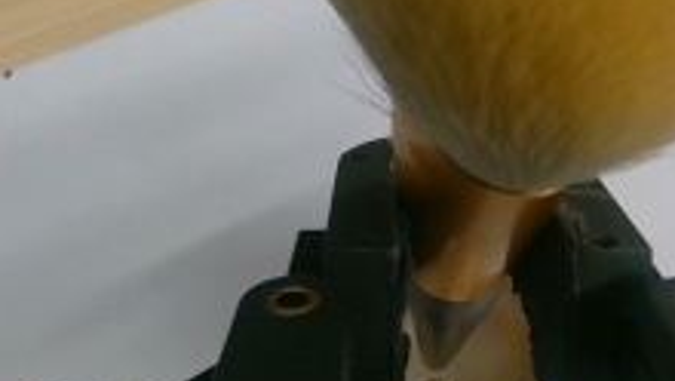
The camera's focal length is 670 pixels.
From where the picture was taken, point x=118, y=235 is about 0.25 m away.
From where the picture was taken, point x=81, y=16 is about 0.31 m away.
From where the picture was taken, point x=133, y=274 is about 0.24 m away.
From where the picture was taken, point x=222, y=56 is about 0.28 m away.
